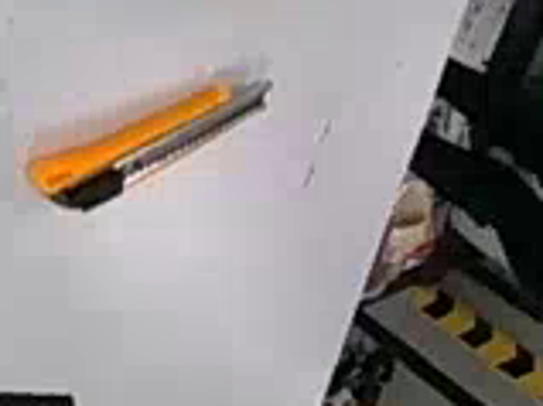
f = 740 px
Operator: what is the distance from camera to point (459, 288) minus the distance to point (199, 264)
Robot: Estimated 2.38 m.
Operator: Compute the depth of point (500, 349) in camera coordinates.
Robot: Roughly 2.69 m from the viewpoint.
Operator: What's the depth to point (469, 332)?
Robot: Maybe 2.76 m.
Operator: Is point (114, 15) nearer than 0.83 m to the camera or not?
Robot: Yep.
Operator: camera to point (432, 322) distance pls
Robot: That's 2.87 m.
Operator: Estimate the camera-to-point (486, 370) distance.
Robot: That's 2.76 m.
